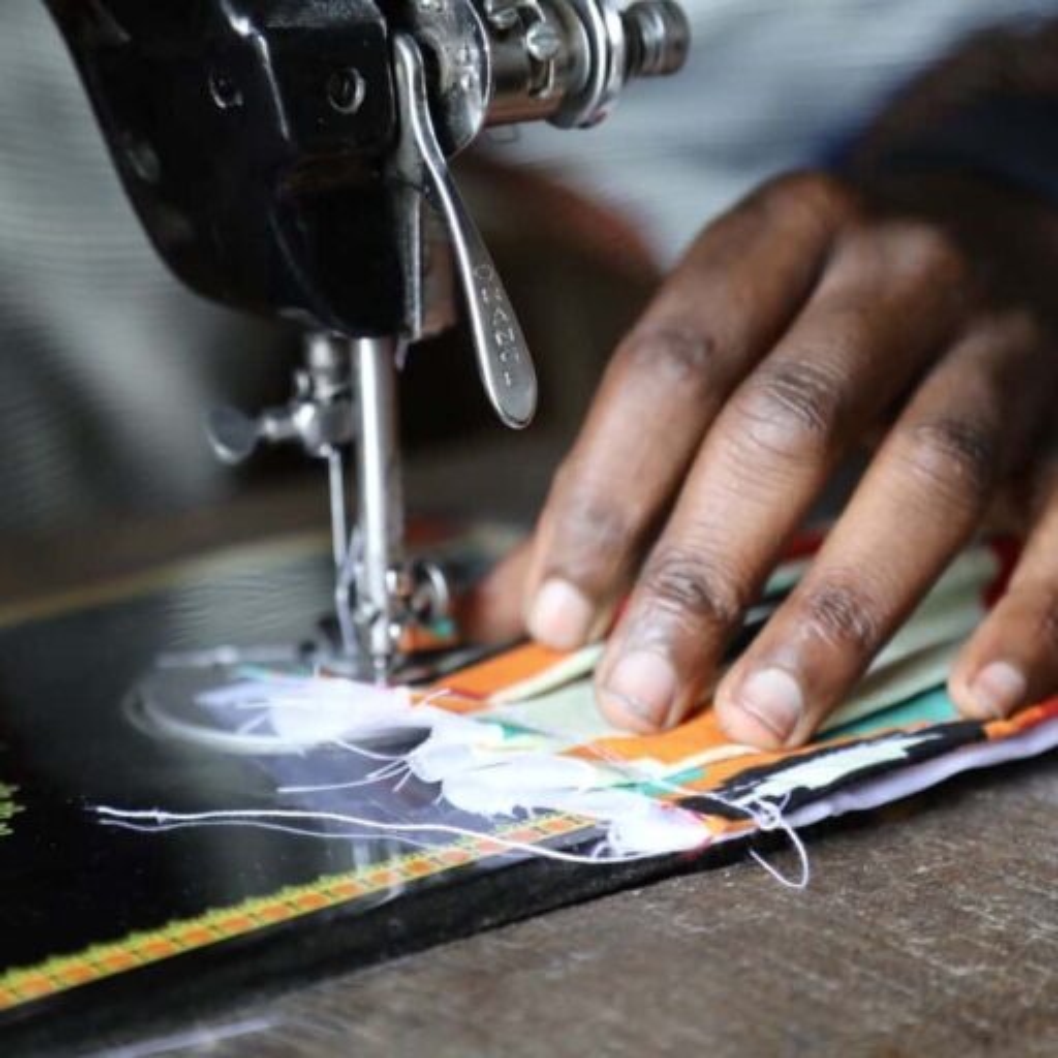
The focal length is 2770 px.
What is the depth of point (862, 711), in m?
0.451
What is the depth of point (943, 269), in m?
0.521
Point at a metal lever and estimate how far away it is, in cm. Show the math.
Pixel: (468, 249)
Endpoints: (397, 34), (525, 422)
Apparent span = √((525 − 397)² + (422 − 34)²) = 409 px
True span ≈ 6.1 cm
Depth = focal length × true span / apparent span = 2770 × 6.1 / 409 = 41.3 cm
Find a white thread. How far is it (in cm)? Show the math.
Pixel: (356, 821)
Endpoints: (100, 804), (654, 854)
Apparent span = √((654 − 100)² + (854 − 804)²) = 556 px
True span ≈ 8.4 cm
Depth = focal length × true span / apparent span = 2770 × 8.4 / 556 = 41.8 cm
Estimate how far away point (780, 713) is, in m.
0.437
